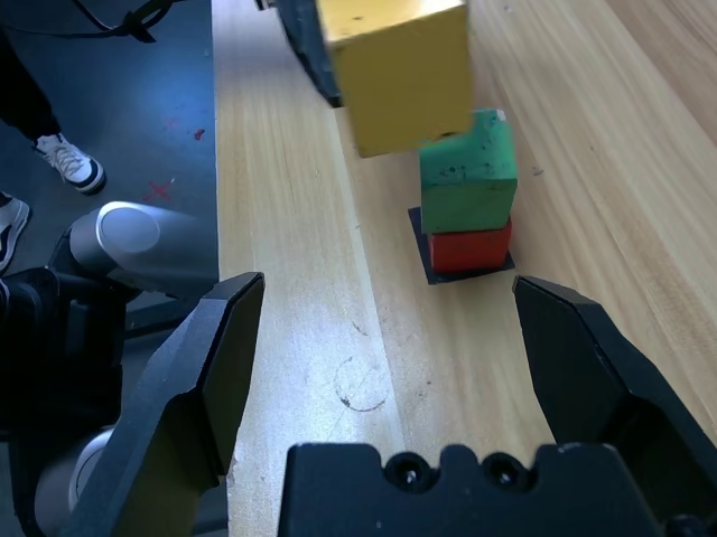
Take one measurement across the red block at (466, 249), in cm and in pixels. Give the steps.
Real size ≈ 3.9 cm
Opposite edges: (431, 257), (509, 241)
Size in the image = √((509 - 431)² + (257 - 241)²) = 80 px
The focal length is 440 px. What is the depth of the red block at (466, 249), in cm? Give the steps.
Depth = focal length × real size / size in the image = 440 × 3.9 / 80 = 21.4 cm
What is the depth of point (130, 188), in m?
1.364
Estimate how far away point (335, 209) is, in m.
0.279
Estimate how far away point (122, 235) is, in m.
0.439
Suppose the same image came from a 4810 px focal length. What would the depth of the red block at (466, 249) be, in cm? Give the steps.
Depth = focal length × real size / size in the image = 4810 × 3.9 / 80 = 234.5 cm
